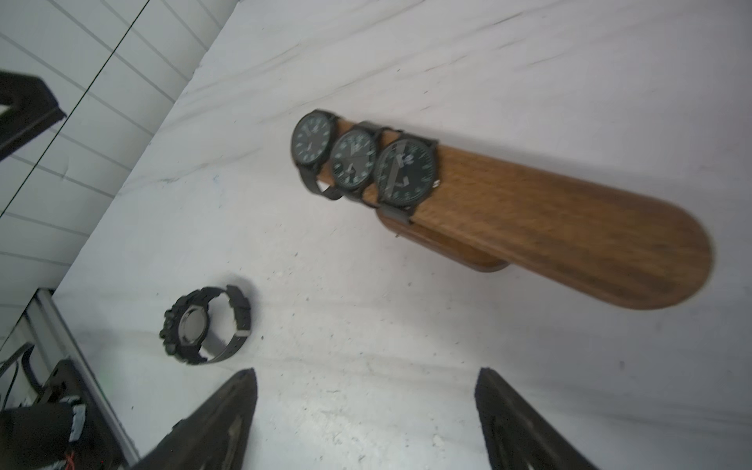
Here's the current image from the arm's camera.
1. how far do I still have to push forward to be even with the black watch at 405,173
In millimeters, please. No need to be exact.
Something like 75mm.
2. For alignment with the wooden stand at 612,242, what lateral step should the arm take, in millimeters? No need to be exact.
95mm to the right or so.
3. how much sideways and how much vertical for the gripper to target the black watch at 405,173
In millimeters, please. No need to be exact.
Translate 20mm to the right and 52mm up.
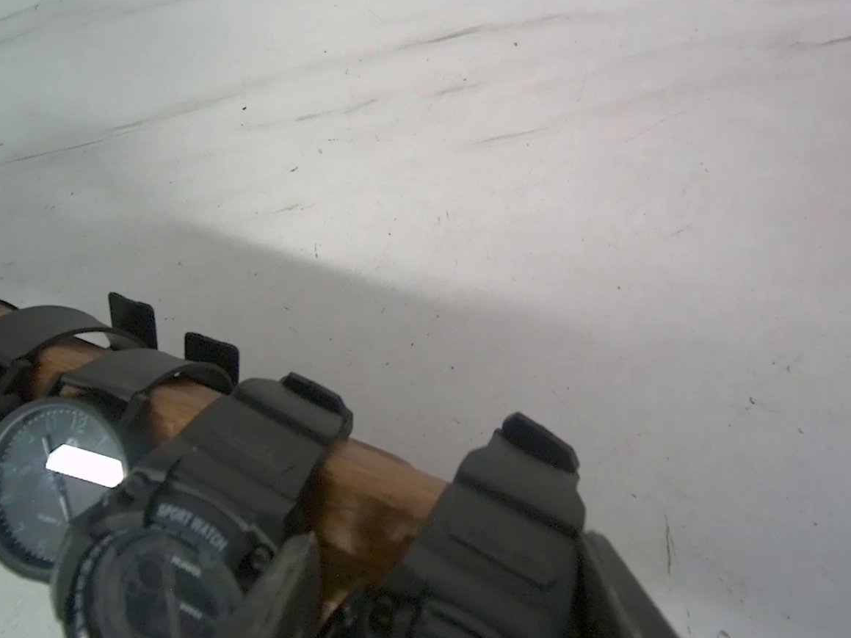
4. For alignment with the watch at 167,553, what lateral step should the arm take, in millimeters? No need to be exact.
57mm to the left or so.
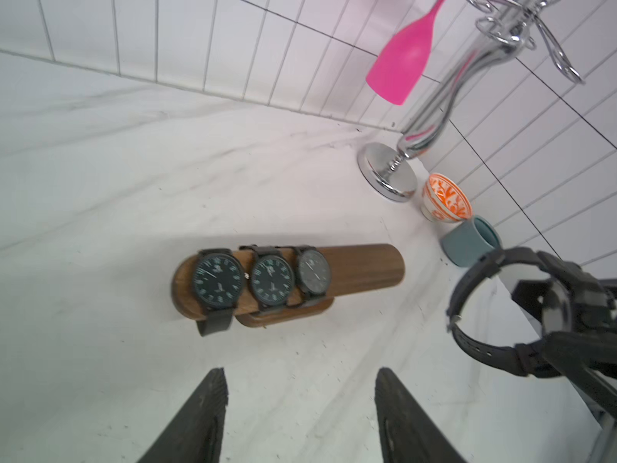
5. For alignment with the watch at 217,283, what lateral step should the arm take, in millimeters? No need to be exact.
56mm to the left or so.
